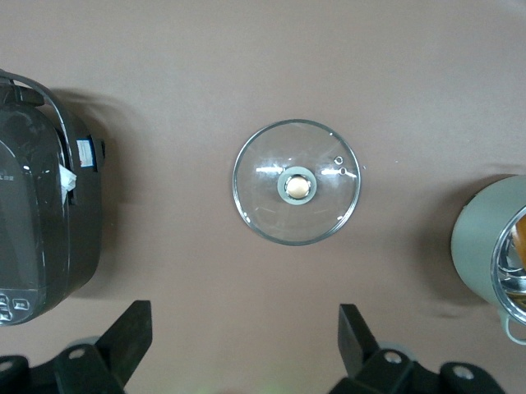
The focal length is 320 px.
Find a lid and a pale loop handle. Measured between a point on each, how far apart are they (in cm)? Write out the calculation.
Lid: at (297, 170), depth ≈ 56.7 cm
Pale loop handle: at (505, 318), depth ≈ 53.0 cm
Gap across the image ≈ 42.8 cm
Depth gap = 56.7 - 53.0 = 3.7 cm
Total distance = sqrt(gap across the image^2 + depth gap^2) = sqrt(42.8^2 + 3.7^2) = 43.0 cm
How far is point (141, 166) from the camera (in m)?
0.614
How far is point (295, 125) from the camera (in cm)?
59.0
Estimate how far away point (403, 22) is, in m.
0.555
